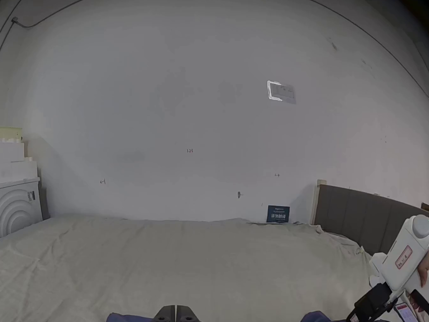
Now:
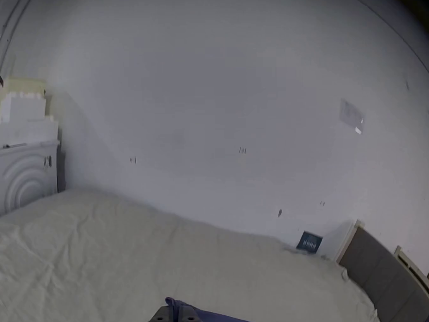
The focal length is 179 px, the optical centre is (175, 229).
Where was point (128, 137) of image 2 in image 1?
[95, 163]
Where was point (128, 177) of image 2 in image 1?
[101, 197]
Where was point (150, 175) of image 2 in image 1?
[118, 191]
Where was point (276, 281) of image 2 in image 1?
[239, 243]
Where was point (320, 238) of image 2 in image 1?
[287, 208]
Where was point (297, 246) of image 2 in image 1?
[266, 221]
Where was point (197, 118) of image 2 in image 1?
[146, 134]
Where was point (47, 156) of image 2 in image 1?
[31, 191]
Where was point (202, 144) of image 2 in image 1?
[154, 154]
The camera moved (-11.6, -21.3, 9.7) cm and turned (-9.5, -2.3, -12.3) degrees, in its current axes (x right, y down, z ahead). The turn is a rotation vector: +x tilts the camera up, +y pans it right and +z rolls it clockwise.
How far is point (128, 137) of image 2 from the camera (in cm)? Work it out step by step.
In image 1: (95, 163)
Lens distortion: too large to triangulate
Depth by eye ~ 101.8 cm
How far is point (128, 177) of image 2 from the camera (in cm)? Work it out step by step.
In image 1: (101, 197)
Lens distortion: too large to triangulate
Depth by eye ~ 112.9 cm
